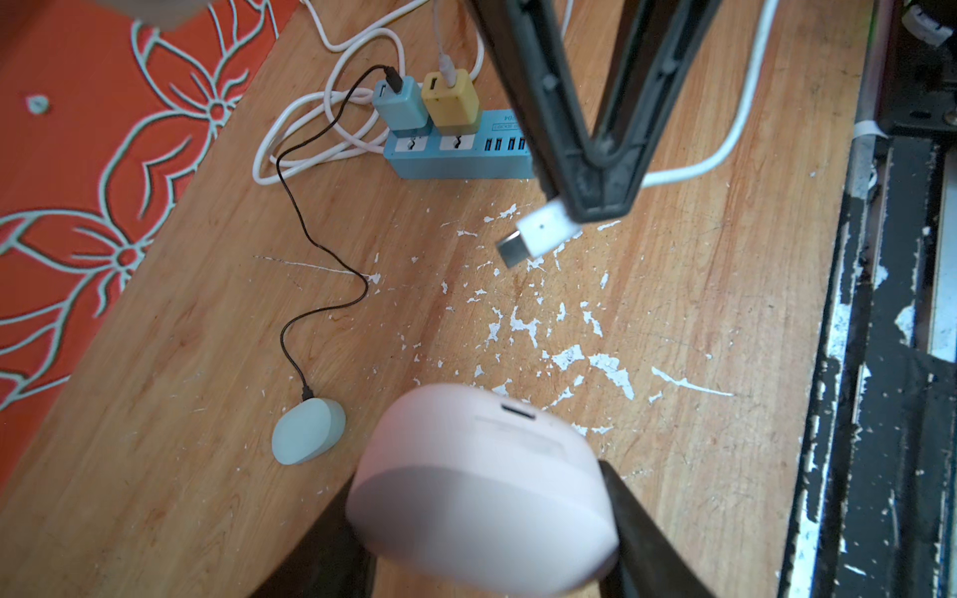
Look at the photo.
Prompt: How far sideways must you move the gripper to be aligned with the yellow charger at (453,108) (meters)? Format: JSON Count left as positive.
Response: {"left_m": 0.026}

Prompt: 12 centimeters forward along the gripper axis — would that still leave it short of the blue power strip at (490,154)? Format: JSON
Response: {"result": true}

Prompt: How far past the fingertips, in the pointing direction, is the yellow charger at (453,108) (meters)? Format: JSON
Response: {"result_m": 0.259}

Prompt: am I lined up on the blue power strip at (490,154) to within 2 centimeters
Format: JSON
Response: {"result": false}

